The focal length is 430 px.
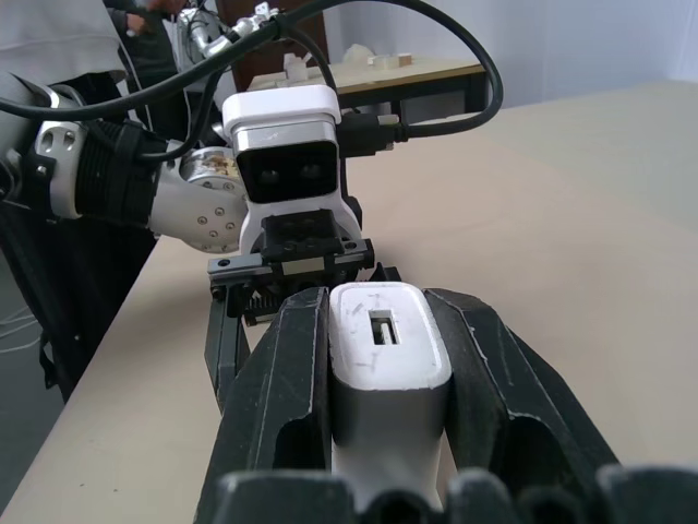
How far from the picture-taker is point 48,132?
23.4 centimetres

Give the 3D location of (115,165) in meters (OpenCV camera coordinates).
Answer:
(-0.134, -0.056, 0.250)

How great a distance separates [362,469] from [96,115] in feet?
0.619

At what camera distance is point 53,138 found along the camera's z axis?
23.5 cm

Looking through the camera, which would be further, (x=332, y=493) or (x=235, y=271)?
(x=235, y=271)

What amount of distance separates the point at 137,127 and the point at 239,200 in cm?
7.4

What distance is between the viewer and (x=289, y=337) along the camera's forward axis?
7.3cm

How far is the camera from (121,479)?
0.198 m

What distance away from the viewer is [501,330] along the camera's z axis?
7.4cm

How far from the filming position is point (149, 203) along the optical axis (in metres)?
0.266

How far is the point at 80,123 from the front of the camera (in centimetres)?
23.3

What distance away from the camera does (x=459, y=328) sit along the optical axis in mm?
78

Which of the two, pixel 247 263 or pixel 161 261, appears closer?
pixel 247 263

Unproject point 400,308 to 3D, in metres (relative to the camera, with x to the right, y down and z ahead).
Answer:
(0.012, 0.010, 0.092)

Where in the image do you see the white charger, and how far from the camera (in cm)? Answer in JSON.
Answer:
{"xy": [386, 366], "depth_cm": 7.7}

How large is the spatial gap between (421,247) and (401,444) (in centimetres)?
28.2

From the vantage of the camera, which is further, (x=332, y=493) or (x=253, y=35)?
(x=253, y=35)

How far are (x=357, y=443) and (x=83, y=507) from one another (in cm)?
17.5
